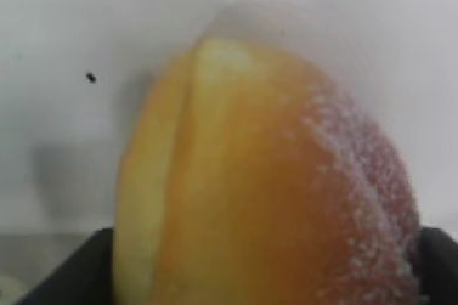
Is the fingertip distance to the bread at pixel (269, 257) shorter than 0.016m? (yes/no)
no
